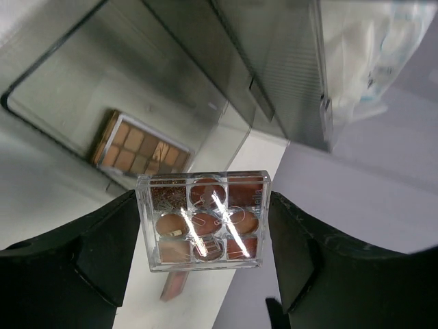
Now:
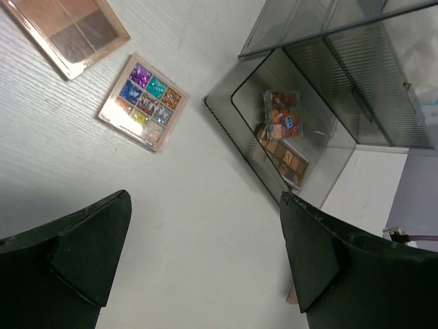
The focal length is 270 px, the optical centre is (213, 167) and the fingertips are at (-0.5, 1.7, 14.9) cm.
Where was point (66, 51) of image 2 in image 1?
out of view
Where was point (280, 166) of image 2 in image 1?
[148, 168]
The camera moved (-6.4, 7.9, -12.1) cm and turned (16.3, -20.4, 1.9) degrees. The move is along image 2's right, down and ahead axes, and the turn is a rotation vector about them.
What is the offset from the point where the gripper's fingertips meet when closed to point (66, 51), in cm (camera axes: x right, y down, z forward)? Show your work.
Match in image 1: out of view, so can't triangulate
Depth by eye ≈ 21.5 cm
Right of the camera ≈ -11.9 cm
Down from the camera ≈ -9.3 cm
Offset = (right, down, depth) - fingertips = (-11.9, -9.3, 21.5) - (-0.5, 1.7, 14.9) = (-11.4, -11.0, 6.6) cm
Between the fingers? no
